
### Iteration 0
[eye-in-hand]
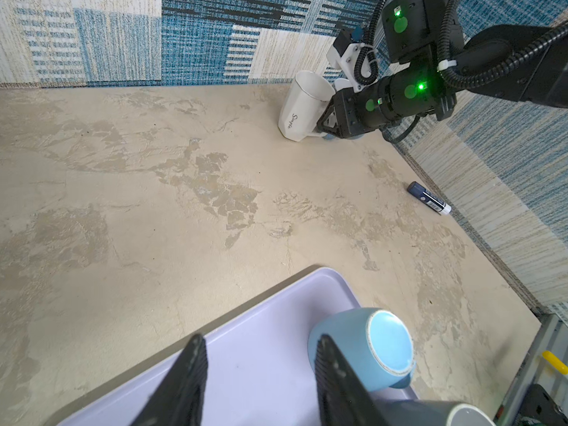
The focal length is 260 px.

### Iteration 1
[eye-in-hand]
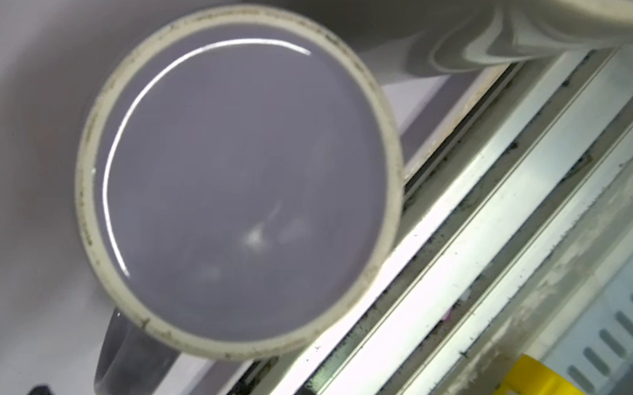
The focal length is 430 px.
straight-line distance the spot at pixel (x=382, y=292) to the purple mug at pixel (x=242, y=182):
139 mm
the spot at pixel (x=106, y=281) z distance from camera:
85 mm
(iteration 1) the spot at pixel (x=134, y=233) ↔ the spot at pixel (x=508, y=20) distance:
82 mm
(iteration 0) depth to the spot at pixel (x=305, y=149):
555 mm
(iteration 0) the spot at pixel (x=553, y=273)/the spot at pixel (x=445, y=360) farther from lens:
The spot at pixel (x=553, y=273)
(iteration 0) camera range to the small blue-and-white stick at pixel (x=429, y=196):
608 mm
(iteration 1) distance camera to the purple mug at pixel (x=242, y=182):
97 mm
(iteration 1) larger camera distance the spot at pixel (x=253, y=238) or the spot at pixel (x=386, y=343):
The spot at pixel (x=386, y=343)
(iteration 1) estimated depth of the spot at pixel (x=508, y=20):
92 mm
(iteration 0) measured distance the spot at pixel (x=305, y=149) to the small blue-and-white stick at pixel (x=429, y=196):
301 mm
